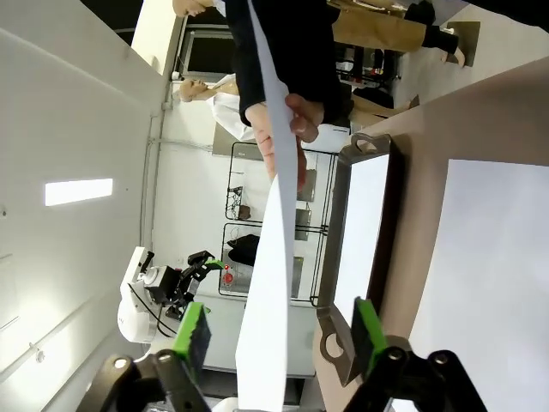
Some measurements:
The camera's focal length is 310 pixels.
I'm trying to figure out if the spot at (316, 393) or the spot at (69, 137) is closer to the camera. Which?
The spot at (69, 137)
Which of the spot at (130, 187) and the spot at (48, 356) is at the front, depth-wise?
The spot at (48, 356)
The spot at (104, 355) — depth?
9.6 ft
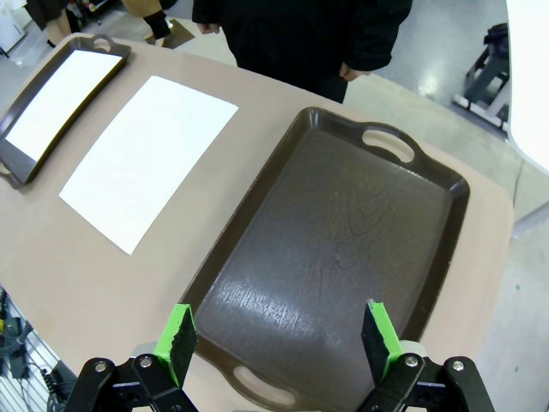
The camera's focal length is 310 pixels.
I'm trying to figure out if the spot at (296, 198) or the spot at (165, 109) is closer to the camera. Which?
The spot at (296, 198)
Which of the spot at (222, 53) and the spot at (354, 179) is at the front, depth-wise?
The spot at (354, 179)
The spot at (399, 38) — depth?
6.1 ft
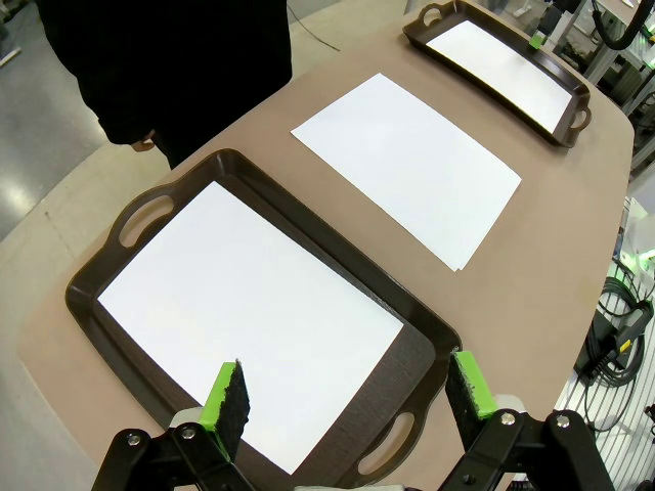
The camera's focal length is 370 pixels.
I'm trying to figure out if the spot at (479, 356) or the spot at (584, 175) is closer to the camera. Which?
The spot at (479, 356)
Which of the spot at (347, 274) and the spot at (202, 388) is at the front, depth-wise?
The spot at (202, 388)
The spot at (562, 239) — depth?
1.6 ft
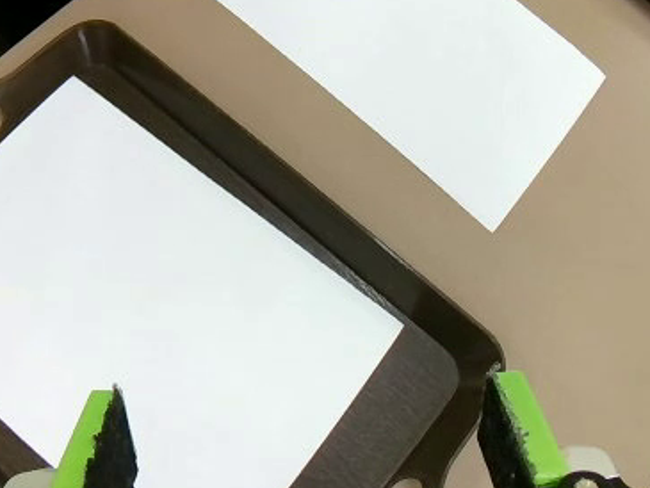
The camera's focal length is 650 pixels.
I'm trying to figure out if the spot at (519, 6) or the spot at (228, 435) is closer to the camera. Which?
The spot at (228, 435)
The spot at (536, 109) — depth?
1.7 ft
